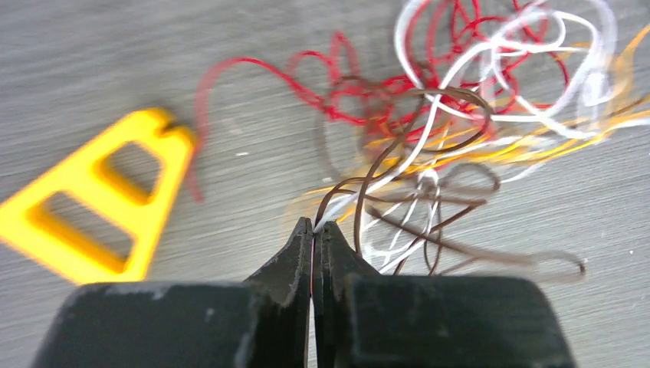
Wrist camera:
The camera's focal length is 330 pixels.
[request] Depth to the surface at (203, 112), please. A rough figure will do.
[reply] ~8 in
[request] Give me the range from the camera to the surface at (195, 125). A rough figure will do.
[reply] ~8 in
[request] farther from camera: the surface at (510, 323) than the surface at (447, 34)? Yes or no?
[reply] no
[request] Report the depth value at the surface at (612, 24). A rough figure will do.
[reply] ~8 in
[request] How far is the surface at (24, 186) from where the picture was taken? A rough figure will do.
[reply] ~8 in
